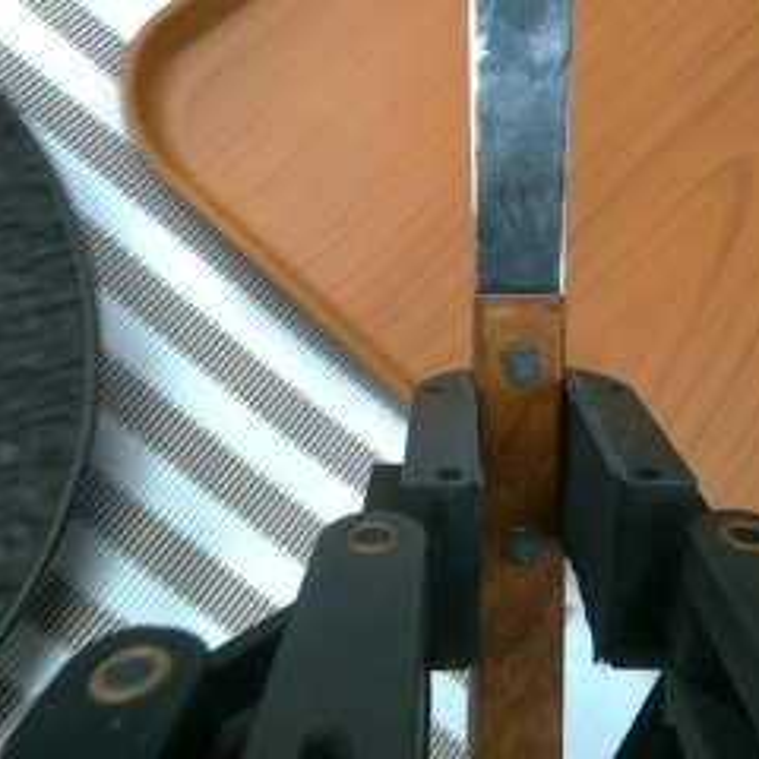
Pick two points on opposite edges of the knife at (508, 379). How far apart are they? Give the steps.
Physical span ≈ 1.1 cm
Opposite edges: (475, 379), (561, 379)
Span in the image = 561 - 475 = 86 px
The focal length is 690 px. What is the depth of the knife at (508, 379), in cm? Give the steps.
Depth = focal length * physical span / span in the image = 690 * 1.1 / 86 = 8.8 cm
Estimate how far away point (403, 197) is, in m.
0.204
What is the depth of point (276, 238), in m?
0.190
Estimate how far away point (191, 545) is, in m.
0.171
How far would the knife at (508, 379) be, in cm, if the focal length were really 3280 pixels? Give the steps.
Depth = focal length * physical span / span in the image = 3280 * 1.1 / 86 = 42.0 cm
